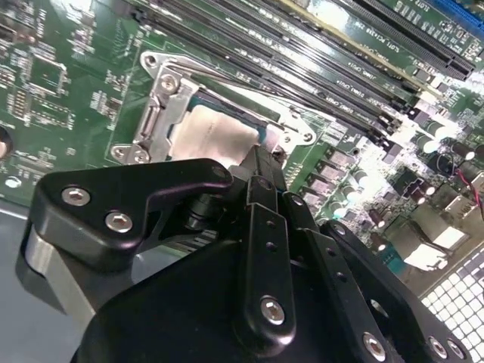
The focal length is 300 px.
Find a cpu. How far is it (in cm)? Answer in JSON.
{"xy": [215, 139], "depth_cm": 16.6}
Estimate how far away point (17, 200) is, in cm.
18.7
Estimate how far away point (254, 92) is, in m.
0.16
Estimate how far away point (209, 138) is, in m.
0.17
